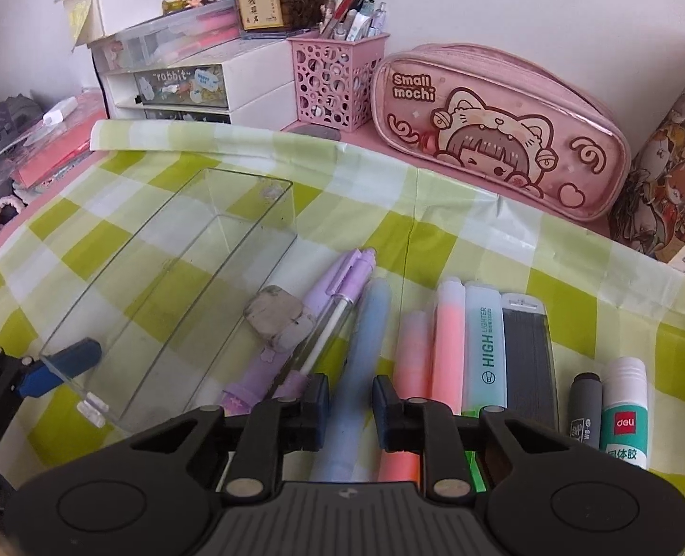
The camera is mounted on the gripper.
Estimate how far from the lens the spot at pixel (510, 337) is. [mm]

It's about 176 millimeters away.

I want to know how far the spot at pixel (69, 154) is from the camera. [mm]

485 millimeters from the camera.

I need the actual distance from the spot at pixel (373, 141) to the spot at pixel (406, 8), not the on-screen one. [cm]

Around 15.3 centimeters, point to point.

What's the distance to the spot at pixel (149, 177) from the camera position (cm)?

Close to 30.4 centimeters.

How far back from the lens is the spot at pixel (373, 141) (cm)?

Close to 33.0 centimeters.

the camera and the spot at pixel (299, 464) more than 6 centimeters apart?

yep

